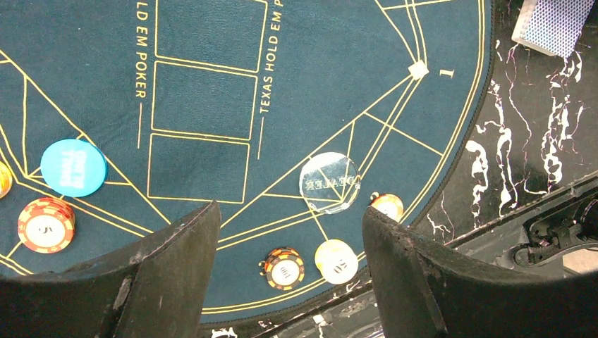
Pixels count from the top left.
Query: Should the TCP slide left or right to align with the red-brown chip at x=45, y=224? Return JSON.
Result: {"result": "left"}
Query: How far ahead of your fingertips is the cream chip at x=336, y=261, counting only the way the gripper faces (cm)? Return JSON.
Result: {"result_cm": 4.9}
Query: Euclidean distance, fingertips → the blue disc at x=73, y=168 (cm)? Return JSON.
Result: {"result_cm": 21.4}
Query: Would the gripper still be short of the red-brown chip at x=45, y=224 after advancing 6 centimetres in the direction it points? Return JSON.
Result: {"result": false}
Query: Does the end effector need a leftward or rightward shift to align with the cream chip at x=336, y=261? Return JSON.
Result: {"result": "right"}
